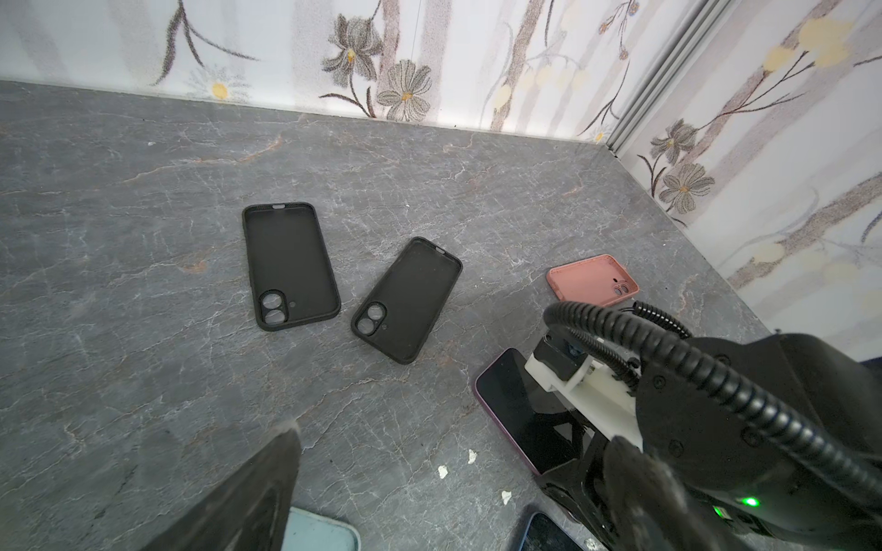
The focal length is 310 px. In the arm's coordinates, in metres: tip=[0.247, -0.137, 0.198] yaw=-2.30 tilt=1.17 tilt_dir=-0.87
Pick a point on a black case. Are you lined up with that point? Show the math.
Black case: at (289, 265)
Spot straight below the gripper: (369, 506)
Gap right in the picture ≈ -0.113 m
Gap up in the picture ≈ 0.193 m
Picture right, in the arm's axes = (cos(yaw), sin(yaw)) = (cos(-2.30), sin(-2.30)) = (-0.666, -0.746)
Picture up, in the arm's axes = (-sin(yaw), cos(yaw)) = (0.746, -0.666)
Move = gap right * picture right + gap up * picture up = -0.113 * (-0.666, -0.746) + 0.193 * (0.746, -0.666) = (0.219, -0.044) m
New position = tip + move = (0.247, -0.137) + (0.219, -0.044) = (0.466, -0.181) m
Distance to move = sqrt(0.219^2 + (-0.044)^2) = 0.223 m
Lined up (within 0.02 m)? 0.223 >= 0.02, so no
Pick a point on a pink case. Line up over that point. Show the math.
Pink case: at (591, 286)
Spot straight below the gripper: (369, 506)
Gap right in the picture ≈ 0.285 m
Gap up in the picture ≈ 0.252 m
Picture right, in the arm's axes = (cos(yaw), sin(yaw)) = (cos(-2.30), sin(-2.30)) = (-0.666, -0.746)
Picture up, in the arm's axes = (-sin(yaw), cos(yaw)) = (0.746, -0.666)
Move = gap right * picture right + gap up * picture up = 0.285 * (-0.666, -0.746) + 0.252 * (0.746, -0.666) = (-0.002, -0.380) m
New position = tip + move = (0.247, -0.137) + (-0.002, -0.380) = (0.245, -0.517) m
Distance to move = sqrt((-0.002)^2 + (-0.380)^2) = 0.380 m
Lined up before moving (within 0.02 m)? 0.380 >= 0.02, so no
